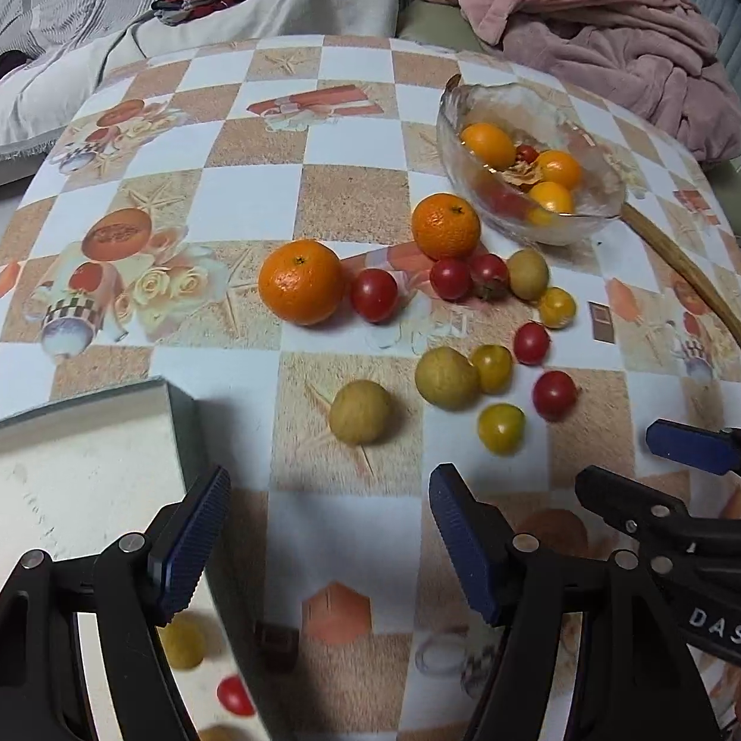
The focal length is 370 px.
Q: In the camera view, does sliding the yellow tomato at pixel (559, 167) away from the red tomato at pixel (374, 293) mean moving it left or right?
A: right
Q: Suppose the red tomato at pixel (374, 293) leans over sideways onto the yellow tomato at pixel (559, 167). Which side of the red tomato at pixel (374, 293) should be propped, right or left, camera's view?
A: right
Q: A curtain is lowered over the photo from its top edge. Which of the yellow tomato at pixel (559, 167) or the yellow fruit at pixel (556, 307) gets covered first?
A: the yellow tomato
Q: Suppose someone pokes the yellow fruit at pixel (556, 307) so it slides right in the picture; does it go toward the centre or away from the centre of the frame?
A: away from the centre
